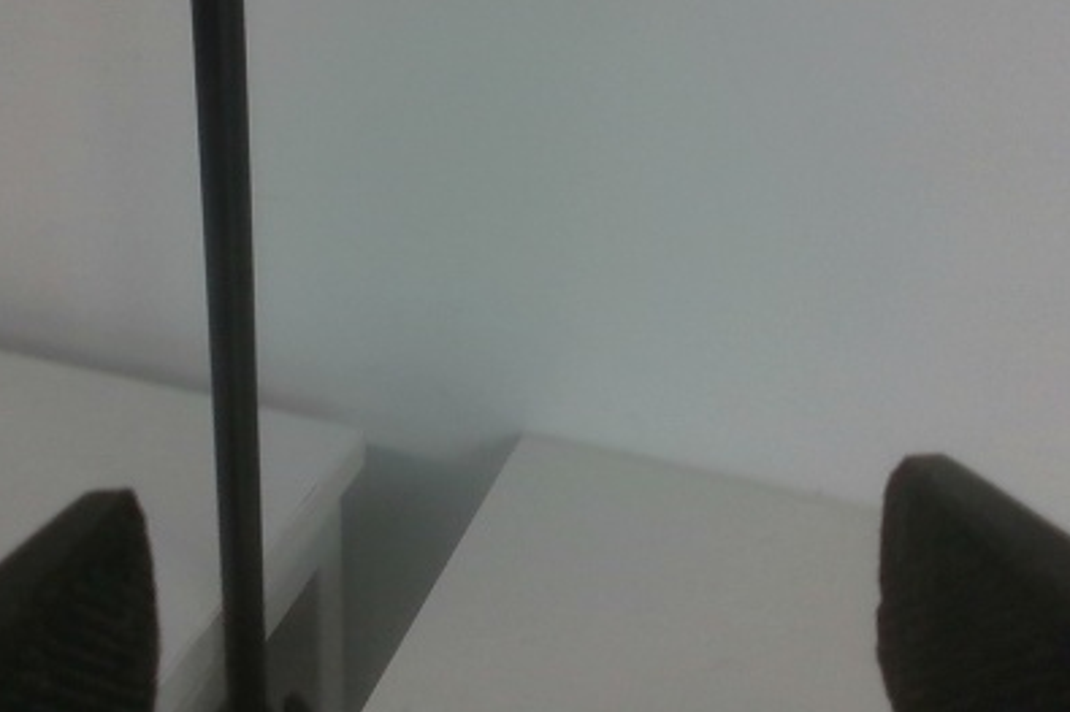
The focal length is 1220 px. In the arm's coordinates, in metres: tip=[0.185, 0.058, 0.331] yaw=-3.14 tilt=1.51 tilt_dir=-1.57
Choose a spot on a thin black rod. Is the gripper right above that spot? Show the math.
Thin black rod: at (226, 247)
Where the gripper would land: below the image
Offset right in the image ≈ -0.092 m
Offset up in the image ≈ 0.309 m
Image right, in the arm's axes = (cos(yaw), sin(yaw)) = (cos(-3.14), sin(-3.14)) = (-1.000, -0.002)
Image up, in the arm's axes = (-sin(yaw), cos(yaw)) = (0.002, -1.000)
Move = offset right * image right + offset up * image up = -0.092 * (-1.000, -0.002) + 0.309 * (0.002, -1.000) = (0.093, -0.309) m
Target = tip + move = (0.185, 0.058) + (0.093, -0.309) = (0.278, -0.251) m
Distance to move = sqrt(0.093^2 + (-0.309)^2) = 0.323 m
Lined up (within 0.02 m)? 0.323 >= 0.02, so no
